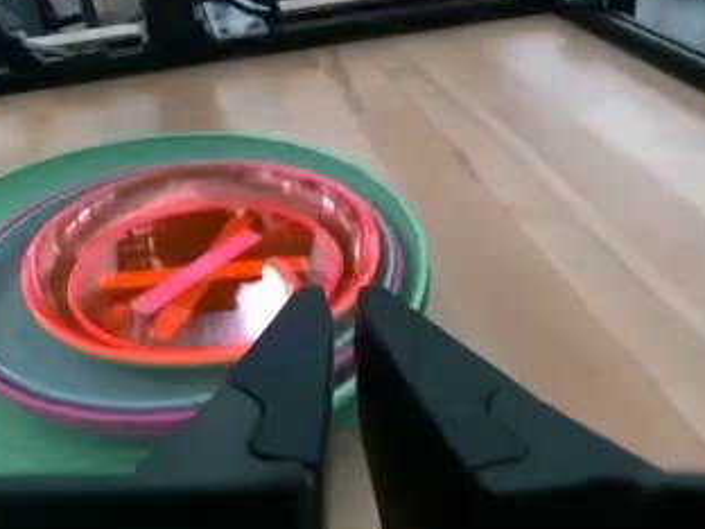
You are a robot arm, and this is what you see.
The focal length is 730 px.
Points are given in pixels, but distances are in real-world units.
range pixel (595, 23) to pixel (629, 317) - 41 cm
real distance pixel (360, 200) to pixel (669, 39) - 37 cm
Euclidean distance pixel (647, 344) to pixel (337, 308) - 14 cm
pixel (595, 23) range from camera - 67 cm
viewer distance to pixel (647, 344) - 33 cm
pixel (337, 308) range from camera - 29 cm
